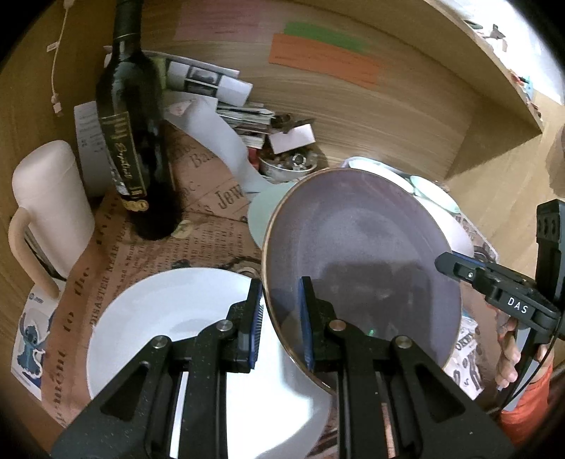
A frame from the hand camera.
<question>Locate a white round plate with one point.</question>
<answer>(169, 317)</answer>
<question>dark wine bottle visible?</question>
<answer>Yes</answer>
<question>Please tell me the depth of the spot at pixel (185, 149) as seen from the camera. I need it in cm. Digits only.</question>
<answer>23.4</answer>
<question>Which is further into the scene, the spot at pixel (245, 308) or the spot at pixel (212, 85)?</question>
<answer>spot at pixel (212, 85)</answer>
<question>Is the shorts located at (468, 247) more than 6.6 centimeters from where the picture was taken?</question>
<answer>Not in frame</answer>
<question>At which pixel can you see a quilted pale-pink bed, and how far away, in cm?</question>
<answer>Not in this picture</answer>
